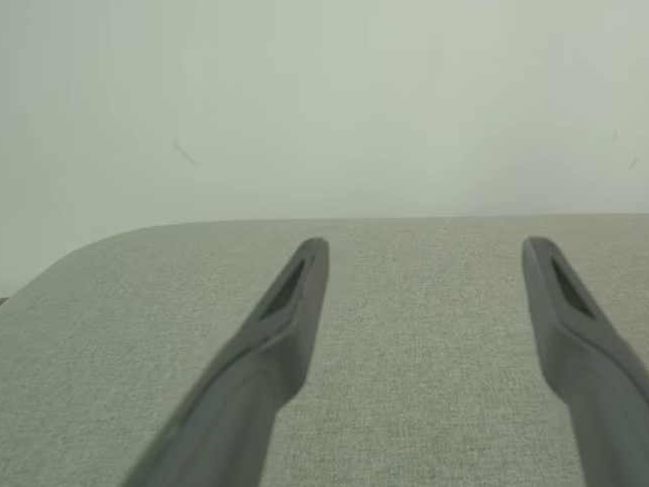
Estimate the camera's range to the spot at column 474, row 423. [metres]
Around 0.236 metres.
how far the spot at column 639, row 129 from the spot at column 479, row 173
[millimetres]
They're about 199 millimetres apart.
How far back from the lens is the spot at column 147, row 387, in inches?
11.7 inches.
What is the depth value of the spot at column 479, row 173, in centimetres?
Its depth is about 57.8 centimetres.
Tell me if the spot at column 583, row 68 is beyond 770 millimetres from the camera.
No
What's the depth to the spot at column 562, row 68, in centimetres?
That's 50.6 centimetres.
